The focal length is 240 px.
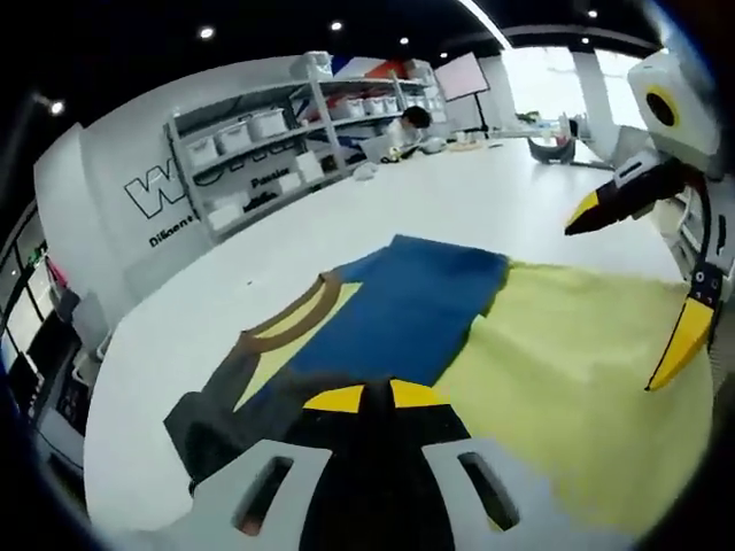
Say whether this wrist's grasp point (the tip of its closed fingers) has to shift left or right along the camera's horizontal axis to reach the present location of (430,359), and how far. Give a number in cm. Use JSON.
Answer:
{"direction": "right", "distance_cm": 4.1}

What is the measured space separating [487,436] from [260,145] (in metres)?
2.292

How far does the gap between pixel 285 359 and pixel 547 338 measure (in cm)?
21.2

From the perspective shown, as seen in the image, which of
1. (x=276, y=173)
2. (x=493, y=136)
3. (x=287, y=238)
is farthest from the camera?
(x=276, y=173)

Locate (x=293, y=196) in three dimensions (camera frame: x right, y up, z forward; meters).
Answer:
(-0.884, 0.867, 2.520)

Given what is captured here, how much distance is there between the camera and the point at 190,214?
1.895 metres

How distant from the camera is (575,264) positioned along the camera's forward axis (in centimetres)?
18.6

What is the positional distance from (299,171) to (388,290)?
2415 mm

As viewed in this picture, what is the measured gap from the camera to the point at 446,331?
170 mm

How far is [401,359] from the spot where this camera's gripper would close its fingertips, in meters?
0.045

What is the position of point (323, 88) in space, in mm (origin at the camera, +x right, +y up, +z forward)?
(-606, 2272, 2300)

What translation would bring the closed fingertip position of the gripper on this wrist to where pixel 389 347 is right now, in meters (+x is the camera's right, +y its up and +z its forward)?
(0.015, -0.003, 0.050)

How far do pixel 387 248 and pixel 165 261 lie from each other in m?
0.963

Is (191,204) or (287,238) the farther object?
(191,204)

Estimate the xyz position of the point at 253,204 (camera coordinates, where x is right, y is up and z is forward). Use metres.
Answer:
(-1.058, 0.617, 1.911)

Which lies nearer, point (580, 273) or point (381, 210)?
point (580, 273)

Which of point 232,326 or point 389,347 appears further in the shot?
point 232,326

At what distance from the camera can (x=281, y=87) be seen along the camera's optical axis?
1816 mm

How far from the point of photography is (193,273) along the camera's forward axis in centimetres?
59.6

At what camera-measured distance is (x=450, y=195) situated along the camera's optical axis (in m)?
0.464

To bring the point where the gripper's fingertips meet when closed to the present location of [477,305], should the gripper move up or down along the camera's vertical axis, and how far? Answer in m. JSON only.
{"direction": "up", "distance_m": 0.026}

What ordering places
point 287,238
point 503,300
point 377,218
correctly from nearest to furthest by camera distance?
point 503,300 → point 377,218 → point 287,238

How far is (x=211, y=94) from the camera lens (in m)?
1.684

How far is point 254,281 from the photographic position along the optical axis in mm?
375

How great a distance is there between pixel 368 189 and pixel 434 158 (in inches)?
19.27

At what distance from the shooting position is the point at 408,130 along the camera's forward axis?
1.775m

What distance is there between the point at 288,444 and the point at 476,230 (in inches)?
12.64
